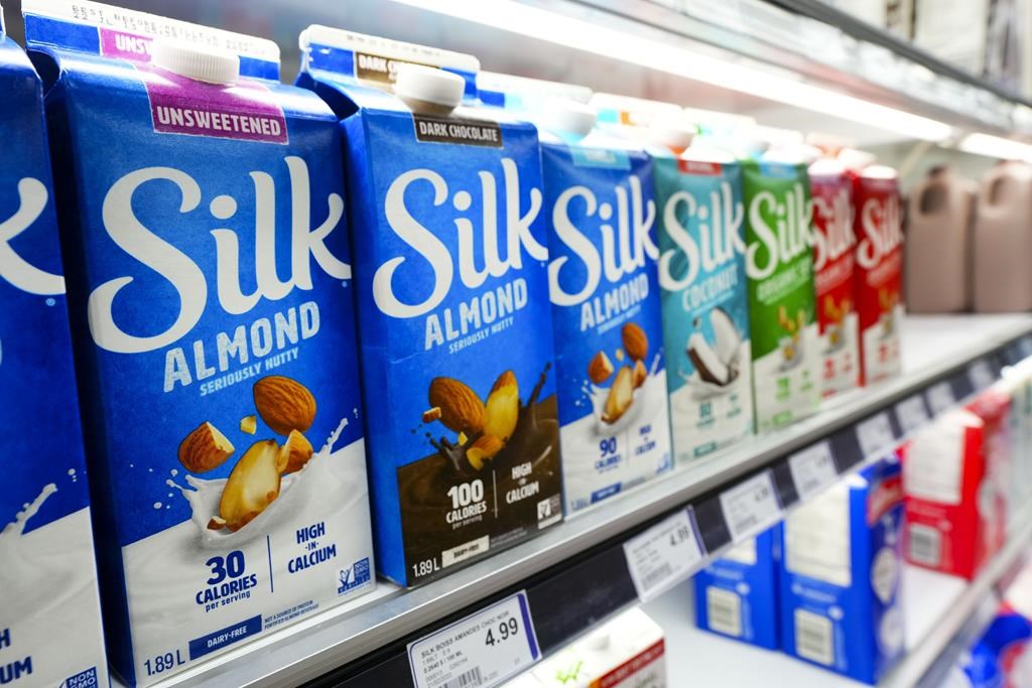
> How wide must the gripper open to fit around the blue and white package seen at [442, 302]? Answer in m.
Roughly 0.094 m.
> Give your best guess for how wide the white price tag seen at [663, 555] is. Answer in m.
Roughly 0.053 m.
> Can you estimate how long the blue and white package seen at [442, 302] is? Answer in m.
Roughly 0.257 m.
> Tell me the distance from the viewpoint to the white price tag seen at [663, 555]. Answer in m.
Roughly 0.536 m.
